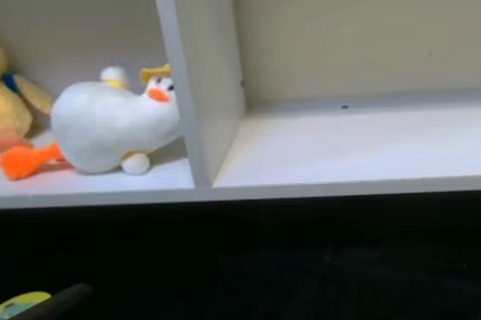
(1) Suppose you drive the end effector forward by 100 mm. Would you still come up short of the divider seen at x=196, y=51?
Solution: Yes.
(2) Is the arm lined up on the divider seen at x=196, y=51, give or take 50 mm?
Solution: No.
